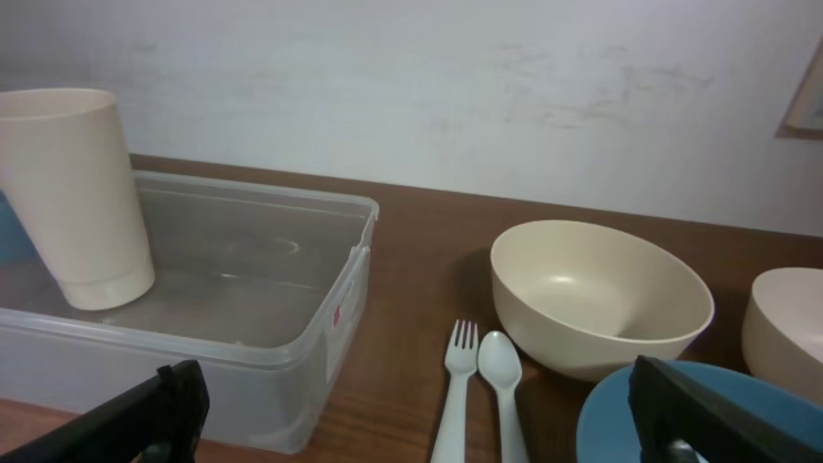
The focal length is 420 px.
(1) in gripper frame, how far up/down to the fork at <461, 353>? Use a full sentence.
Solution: The gripper's vertical error to the fork at <461, 353>, expressed in its own frame, is 6.1 inches down.
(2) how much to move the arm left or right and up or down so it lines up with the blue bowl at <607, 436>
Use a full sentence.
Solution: The alignment correction needed for the blue bowl at <607, 436> in the gripper's own frame is 4.3 inches to the right and 5.0 inches down.
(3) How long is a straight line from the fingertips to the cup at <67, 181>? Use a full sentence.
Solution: The gap from the gripper tips to the cup at <67, 181> is around 13.0 inches.
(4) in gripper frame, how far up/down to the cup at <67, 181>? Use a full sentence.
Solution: In the gripper's frame, the vertical correction needed to align with the cup at <67, 181> is 0.9 inches down.
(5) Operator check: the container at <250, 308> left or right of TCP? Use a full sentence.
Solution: Horizontally, the container at <250, 308> is offset from the gripper to the left.
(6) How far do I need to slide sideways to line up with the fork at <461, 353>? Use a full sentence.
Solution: Laterally, the fork at <461, 353> lies away from the gripper tips by 1.6 inches to the right.
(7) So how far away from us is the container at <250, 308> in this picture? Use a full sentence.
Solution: Along the camera's viewing axis, the container at <250, 308> is 14.7 inches out.
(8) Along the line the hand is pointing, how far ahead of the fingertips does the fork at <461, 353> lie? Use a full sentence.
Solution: The fingertips would draw level with the fork at <461, 353> after a forward move of 7.4 inches.
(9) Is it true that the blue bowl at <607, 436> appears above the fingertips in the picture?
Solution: No.
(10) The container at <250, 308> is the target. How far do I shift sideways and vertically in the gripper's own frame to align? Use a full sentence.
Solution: Aligning the claw with the container at <250, 308> in the end effector's frame takes 5.6 inches to the left and 5.8 inches down.
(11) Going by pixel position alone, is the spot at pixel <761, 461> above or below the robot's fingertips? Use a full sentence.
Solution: In the photo, the spot at pixel <761, 461> is below the robot's fingertips.
